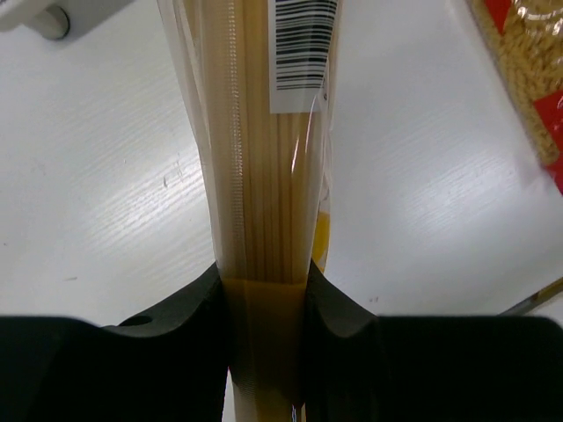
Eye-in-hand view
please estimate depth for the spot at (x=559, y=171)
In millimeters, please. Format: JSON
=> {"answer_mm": 290}
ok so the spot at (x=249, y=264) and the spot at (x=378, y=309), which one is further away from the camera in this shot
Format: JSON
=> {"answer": "spot at (x=378, y=309)"}
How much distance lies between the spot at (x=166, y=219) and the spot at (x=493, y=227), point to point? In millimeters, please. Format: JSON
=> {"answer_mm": 294}
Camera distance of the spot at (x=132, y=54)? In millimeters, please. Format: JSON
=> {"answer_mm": 264}
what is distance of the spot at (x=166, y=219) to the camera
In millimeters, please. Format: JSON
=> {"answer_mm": 290}
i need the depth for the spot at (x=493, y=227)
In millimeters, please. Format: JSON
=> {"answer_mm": 317}
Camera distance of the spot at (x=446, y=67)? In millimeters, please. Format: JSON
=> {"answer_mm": 286}
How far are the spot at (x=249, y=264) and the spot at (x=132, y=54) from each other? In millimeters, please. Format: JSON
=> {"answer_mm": 239}
